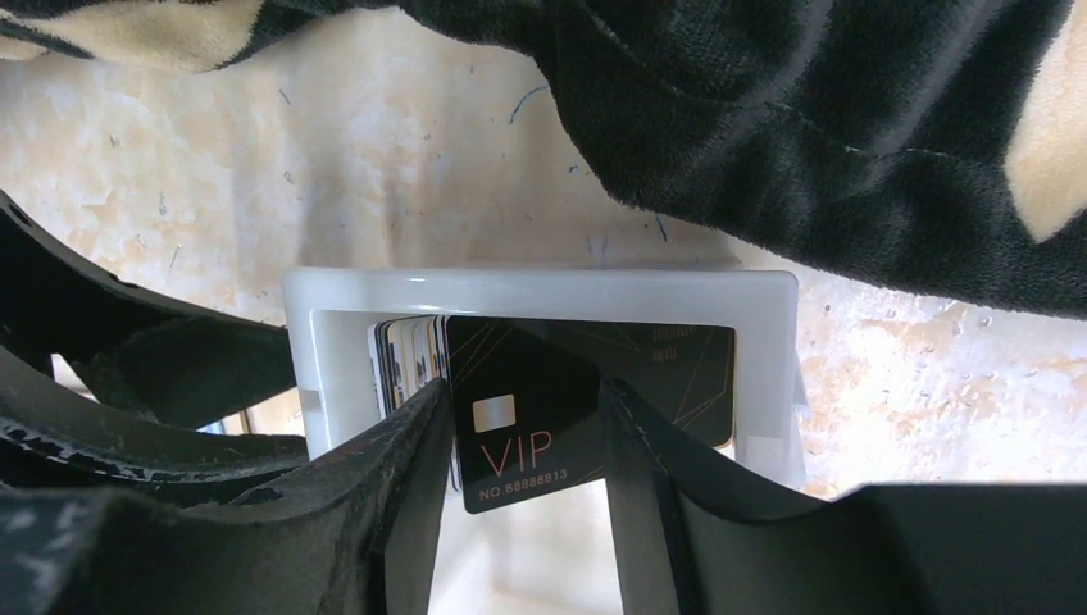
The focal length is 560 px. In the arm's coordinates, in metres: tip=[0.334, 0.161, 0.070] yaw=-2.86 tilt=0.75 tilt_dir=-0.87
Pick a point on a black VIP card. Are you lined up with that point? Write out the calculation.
Black VIP card: at (526, 442)
Spot straight below the gripper: (529, 387)
Offset right in the image ≈ 0.003 m
Offset up in the image ≈ -0.011 m
Image right, in the arm's axes = (cos(yaw), sin(yaw)) = (cos(-2.86), sin(-2.86)) = (-0.961, -0.278)
Image up, in the arm's axes = (-sin(yaw), cos(yaw)) = (0.278, -0.961)
Move = offset right · image right + offset up · image up = 0.003 · (-0.961, -0.278) + (-0.011) · (0.278, -0.961) = (-0.006, 0.010) m
Goal = tip + move = (0.334, 0.161) + (-0.006, 0.010) = (0.328, 0.171) m
Distance to move = √((-0.006)² + 0.010²) = 0.012 m
Lined up (within 0.02 m)? 0.012 < 0.02, so yes
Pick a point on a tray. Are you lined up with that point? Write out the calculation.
Tray: at (541, 295)
Spot straight below the gripper: (529, 387)
Offset right in the image ≈ 0.011 m
Offset up in the image ≈ 0.029 m
Image right, in the arm's axes = (cos(yaw), sin(yaw)) = (cos(-2.86), sin(-2.86)) = (-0.961, -0.278)
Image up, in the arm's axes = (-sin(yaw), cos(yaw)) = (0.278, -0.961)
Move = offset right · image right + offset up · image up = 0.011 · (-0.961, -0.278) + 0.029 · (0.278, -0.961) = (-0.003, -0.031) m
Goal = tip + move = (0.334, 0.161) + (-0.003, -0.031) = (0.331, 0.130) m
Distance to move = √((-0.003)² + (-0.031)²) = 0.031 m
Lined up (within 0.02 m)? 0.031 ≥ 0.02, so no
